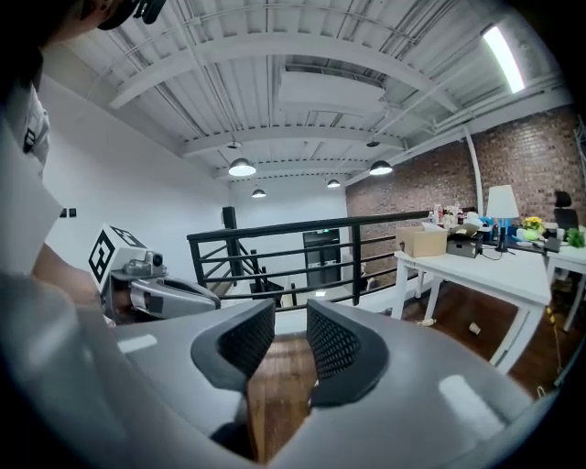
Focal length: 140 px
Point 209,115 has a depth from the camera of 183 cm.
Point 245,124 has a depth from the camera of 230 cm.
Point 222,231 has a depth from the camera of 105 cm.
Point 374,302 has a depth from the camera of 120 cm.
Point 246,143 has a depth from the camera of 254 cm.
